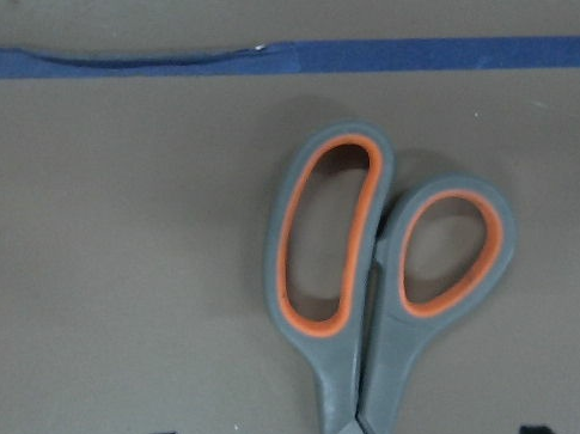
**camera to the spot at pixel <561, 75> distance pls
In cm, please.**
18.0 centimeters.

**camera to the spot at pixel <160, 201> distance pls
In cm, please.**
17.8 centimeters.

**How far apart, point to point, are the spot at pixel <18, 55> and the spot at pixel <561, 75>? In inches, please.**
6.7 inches.

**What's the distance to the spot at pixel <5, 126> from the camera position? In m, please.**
0.174 meters.

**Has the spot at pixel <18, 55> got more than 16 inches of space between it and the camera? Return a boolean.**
False

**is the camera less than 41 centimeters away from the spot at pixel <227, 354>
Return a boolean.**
True

